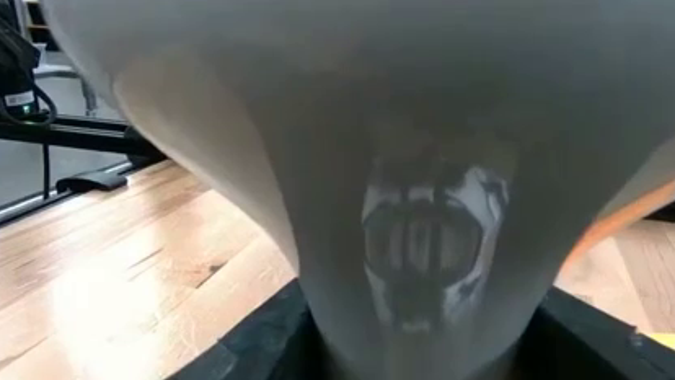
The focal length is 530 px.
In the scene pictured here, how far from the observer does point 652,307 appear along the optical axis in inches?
11.87

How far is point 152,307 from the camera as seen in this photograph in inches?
11.75

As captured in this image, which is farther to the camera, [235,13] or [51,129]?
[51,129]

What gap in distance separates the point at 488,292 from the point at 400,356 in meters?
0.016

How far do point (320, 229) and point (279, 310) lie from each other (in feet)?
0.078

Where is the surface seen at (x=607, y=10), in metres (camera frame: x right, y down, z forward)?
(0.024, -0.016, 0.045)

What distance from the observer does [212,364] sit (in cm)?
6.7

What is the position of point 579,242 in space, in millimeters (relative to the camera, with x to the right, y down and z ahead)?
(31, 7, 65)

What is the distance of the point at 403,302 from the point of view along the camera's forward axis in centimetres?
6.9

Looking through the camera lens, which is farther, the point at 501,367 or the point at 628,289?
the point at 628,289

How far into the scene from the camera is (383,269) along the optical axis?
0.216ft

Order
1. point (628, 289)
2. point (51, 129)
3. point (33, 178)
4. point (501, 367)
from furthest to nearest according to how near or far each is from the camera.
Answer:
point (33, 178) > point (51, 129) > point (628, 289) > point (501, 367)

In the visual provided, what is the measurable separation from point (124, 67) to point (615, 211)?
0.059m

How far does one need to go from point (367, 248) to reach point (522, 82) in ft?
0.089

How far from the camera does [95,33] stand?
0.057 m

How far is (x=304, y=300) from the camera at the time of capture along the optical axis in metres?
0.087

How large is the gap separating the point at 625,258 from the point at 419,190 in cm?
36.5

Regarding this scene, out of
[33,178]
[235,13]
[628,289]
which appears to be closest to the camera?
[235,13]

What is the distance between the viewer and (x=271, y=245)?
380 millimetres

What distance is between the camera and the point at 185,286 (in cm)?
32.3

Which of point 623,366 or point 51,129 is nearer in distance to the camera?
point 623,366

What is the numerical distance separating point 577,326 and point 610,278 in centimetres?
30.3

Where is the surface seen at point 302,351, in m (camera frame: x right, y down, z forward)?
(-0.005, 0.024, 0.078)
